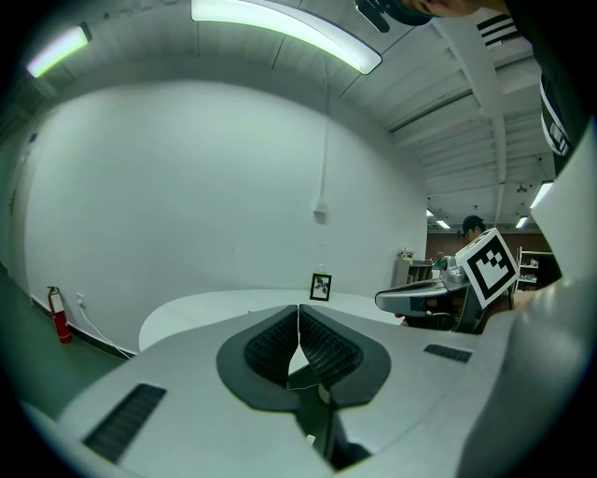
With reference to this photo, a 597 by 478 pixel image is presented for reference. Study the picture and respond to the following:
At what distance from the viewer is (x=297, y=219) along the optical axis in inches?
36.80

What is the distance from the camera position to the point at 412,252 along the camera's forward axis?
1233 millimetres

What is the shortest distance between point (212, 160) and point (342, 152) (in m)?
1.011

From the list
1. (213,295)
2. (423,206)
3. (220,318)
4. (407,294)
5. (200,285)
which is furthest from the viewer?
(423,206)

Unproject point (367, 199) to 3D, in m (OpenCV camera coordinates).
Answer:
(0.629, -0.322, 1.185)

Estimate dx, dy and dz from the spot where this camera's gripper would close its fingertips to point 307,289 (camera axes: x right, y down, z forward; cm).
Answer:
(6.3, 33.6, 85.2)

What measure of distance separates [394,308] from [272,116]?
4.098ft

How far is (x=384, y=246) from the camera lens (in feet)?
4.210

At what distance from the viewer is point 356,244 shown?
113.5 cm

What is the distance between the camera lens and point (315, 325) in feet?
0.278

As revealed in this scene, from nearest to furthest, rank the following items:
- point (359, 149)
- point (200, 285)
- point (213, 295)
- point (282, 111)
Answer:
point (213, 295)
point (200, 285)
point (282, 111)
point (359, 149)

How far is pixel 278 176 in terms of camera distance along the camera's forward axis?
886 mm

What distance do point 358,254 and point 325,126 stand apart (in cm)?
113.9

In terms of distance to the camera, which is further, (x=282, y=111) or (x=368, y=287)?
(x=368, y=287)

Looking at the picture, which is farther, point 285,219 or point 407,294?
point 285,219

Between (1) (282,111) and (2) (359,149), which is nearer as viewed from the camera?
(1) (282,111)

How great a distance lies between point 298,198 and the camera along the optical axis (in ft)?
3.082

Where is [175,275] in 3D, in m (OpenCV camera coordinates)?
(-0.701, 0.237, 0.653)

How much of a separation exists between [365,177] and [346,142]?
367 millimetres

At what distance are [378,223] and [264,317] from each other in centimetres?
141.1

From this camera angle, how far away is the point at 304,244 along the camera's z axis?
95.6 cm

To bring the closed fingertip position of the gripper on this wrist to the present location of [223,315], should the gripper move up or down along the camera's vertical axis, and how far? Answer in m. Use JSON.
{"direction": "down", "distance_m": 0.266}

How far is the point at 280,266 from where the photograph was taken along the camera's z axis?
35.12 inches

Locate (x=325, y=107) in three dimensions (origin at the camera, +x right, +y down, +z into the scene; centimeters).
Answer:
(25.7, -117.7, 103.6)

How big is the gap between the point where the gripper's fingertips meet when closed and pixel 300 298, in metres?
0.756

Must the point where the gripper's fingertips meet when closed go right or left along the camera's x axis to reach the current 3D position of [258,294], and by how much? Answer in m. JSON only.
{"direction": "left", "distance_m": 0.226}

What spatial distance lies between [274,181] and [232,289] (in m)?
0.724
